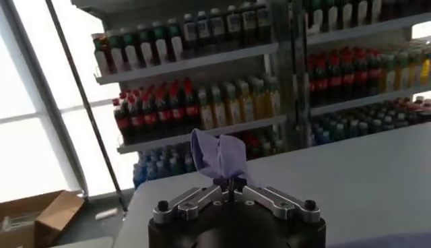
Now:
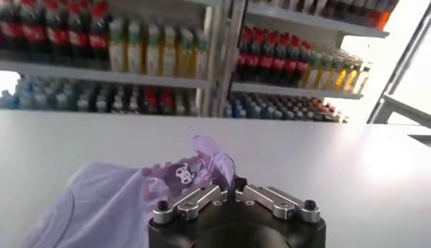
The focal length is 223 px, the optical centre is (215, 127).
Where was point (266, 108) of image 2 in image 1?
[348, 123]
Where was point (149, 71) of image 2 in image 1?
[234, 121]
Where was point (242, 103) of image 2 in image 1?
[321, 125]
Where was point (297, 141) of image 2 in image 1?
[406, 148]
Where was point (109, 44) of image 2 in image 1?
[200, 109]
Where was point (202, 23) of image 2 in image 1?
[263, 69]
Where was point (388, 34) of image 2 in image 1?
out of view
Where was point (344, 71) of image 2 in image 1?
[427, 60]
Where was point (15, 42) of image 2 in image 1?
[140, 128]
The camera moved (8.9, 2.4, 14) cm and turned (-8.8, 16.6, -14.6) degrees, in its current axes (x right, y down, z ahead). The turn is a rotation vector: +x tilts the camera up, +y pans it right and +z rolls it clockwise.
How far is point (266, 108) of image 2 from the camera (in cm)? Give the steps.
In image 1: (348, 123)
Lens distortion: small
With the camera's turn undone = (348, 123) rotated by (8.8, -16.6, 14.6) degrees = (274, 113)
Shift in x = 274 - 266 = 8 px, too small to triangulate
Depth by eye ≈ 128.3 cm
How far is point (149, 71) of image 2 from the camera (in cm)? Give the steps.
In image 1: (234, 121)
Lens distortion: small
With the camera's turn undone = (234, 121) rotated by (8.8, -16.6, 14.6) degrees = (175, 83)
Shift in x = 175 - 149 = 26 px
Pixels from centre = 175 - 215 = -40 px
Depth = (focal length · move right - pixels from centre · move ahead) / shift = (223 · 8.9 - (-40) · 14) / 26 = (1984.7 - (-560)) / 26 = 2544.7 / 26 = 97.9 cm
